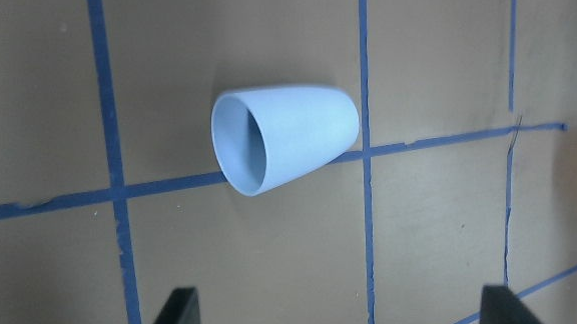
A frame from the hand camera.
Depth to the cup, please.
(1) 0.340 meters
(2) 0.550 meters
(1) 0.340 meters
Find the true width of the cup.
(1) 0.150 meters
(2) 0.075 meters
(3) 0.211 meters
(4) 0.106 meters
(2) 0.075 meters
